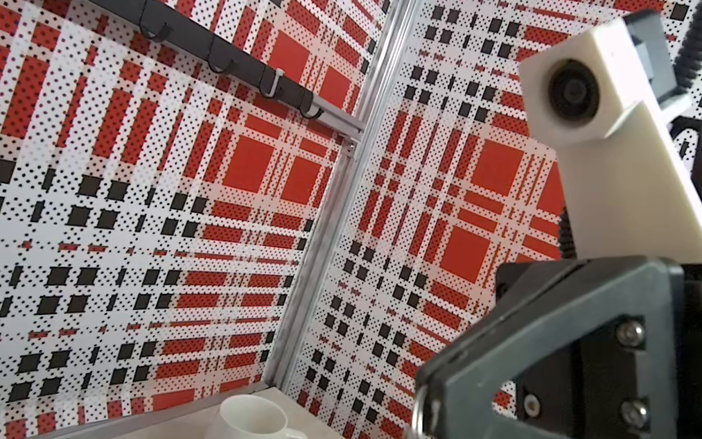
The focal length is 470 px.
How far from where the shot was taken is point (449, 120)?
0.775 m

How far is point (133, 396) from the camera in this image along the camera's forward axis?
2.274 feet

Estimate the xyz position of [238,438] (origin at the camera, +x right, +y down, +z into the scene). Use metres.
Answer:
(-0.121, 0.228, 0.534)

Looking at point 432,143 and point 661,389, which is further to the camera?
point 432,143

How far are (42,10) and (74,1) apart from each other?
27 millimetres

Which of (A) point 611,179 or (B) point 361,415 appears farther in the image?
(B) point 361,415

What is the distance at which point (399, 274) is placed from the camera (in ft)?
2.617

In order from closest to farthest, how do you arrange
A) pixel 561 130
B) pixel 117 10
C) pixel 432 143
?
pixel 561 130, pixel 117 10, pixel 432 143

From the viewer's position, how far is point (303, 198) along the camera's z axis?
0.816 metres

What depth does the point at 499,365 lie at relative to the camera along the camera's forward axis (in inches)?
4.29

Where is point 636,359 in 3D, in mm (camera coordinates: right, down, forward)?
(81, 37, 120)

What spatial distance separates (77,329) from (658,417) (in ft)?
2.084

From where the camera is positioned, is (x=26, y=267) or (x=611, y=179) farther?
(x=26, y=267)

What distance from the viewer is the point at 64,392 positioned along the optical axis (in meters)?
0.619

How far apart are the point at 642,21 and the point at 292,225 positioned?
2.314 ft

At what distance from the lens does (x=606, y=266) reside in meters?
0.134

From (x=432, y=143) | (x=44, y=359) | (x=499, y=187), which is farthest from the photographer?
(x=432, y=143)

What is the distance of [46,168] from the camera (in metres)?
0.510

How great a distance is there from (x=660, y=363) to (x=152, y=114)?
1.831 feet

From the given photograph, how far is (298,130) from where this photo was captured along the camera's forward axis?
29.38 inches

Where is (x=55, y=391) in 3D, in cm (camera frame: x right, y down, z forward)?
(-34.8, 19.4, 61.0)

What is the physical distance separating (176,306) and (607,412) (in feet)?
2.148

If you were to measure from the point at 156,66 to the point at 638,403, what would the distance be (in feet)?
1.815
